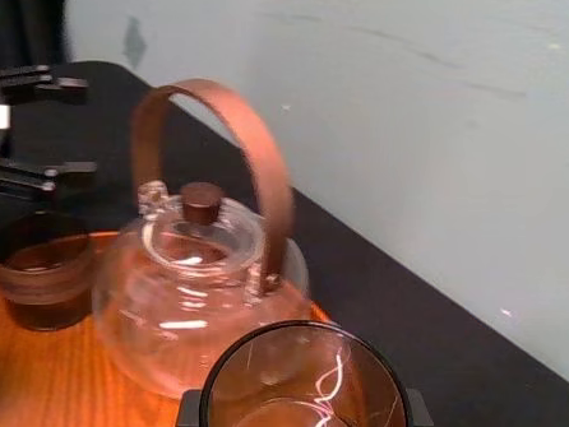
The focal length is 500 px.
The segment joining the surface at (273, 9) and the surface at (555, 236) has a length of thirteen inches.
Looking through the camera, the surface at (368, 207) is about nineteen inches away.
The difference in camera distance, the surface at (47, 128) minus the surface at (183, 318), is thirteen inches.
